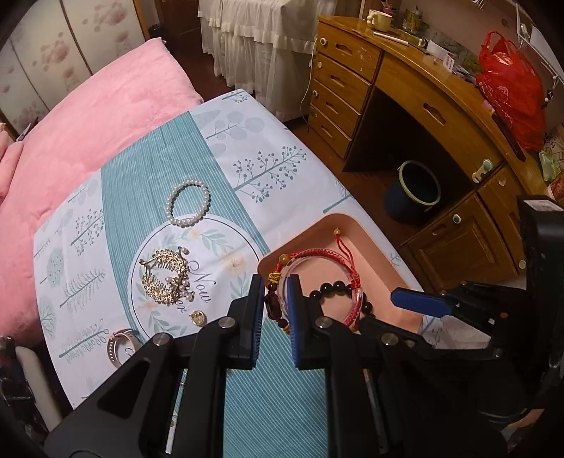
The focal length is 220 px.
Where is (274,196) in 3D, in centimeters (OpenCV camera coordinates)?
(-0.3, -3.6, 30.9)

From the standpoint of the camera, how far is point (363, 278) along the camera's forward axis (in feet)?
0.85

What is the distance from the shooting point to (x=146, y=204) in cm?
30.8

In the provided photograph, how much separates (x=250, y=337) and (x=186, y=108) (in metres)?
0.72

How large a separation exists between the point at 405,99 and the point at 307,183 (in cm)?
57.2

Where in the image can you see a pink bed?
[71, 123]

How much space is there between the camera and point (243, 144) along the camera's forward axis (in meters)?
0.35

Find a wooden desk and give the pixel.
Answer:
(440, 88)

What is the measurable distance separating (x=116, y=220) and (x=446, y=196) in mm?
1279

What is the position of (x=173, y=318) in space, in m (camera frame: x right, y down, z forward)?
(-0.134, 0.126, 0.241)

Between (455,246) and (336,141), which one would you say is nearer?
(455,246)

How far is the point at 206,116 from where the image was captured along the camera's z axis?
387mm

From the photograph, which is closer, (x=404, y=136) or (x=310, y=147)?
(x=404, y=136)

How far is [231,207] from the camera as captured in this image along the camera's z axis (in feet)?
0.99

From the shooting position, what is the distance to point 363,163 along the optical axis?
1.14 metres

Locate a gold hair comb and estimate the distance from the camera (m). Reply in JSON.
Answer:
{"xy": [166, 278], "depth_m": 0.259}

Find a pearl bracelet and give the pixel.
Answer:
(189, 206)

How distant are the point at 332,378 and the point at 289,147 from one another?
0.34m

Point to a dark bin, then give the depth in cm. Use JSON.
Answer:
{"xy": [412, 192], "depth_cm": 89.6}

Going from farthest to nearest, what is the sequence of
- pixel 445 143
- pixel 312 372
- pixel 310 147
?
pixel 310 147 > pixel 445 143 > pixel 312 372

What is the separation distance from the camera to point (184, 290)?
10.02 inches

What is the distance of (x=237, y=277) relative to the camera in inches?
10.38

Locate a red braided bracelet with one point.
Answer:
[327, 255]
